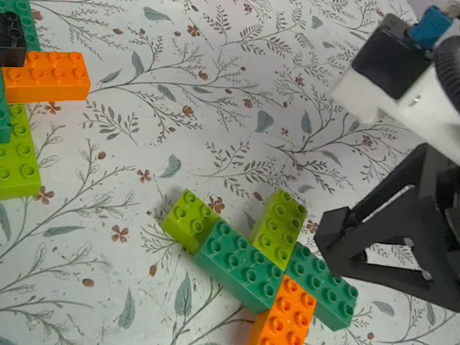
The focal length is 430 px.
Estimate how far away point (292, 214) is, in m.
0.363
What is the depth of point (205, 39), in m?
0.478
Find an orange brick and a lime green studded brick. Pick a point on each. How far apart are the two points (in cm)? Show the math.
Orange brick: at (279, 333), depth ≈ 30.5 cm
Lime green studded brick: at (275, 235), depth ≈ 34.4 cm
Gap across the image ≈ 5.8 cm
Depth gap = 34.4 - 30.5 = 3.9 cm
Straight-line distance = √(gap across the image² + depth gap²) = √(5.8² + 3.9²) = 7.0 cm
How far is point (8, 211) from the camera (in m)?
0.301
